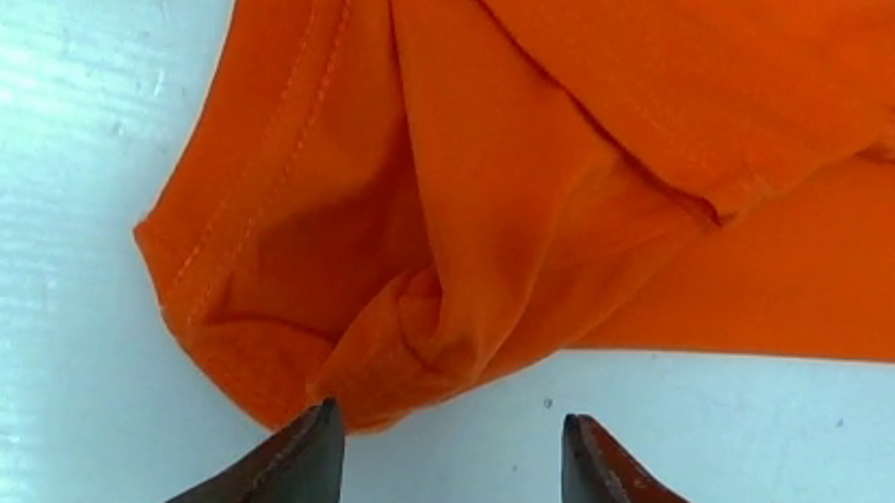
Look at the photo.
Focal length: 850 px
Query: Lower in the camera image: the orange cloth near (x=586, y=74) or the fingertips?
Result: The fingertips.
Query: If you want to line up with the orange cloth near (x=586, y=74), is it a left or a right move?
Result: Right.
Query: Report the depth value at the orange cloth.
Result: ~0.248 metres.
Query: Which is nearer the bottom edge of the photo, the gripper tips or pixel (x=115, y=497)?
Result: Pixel (x=115, y=497).
